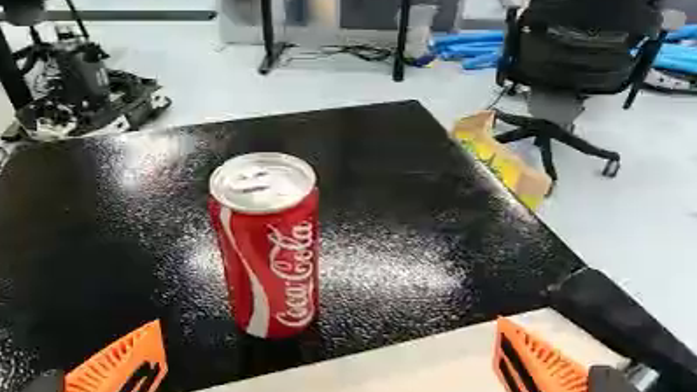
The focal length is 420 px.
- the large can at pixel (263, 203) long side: 0.110 meters
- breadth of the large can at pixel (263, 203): 0.052 meters
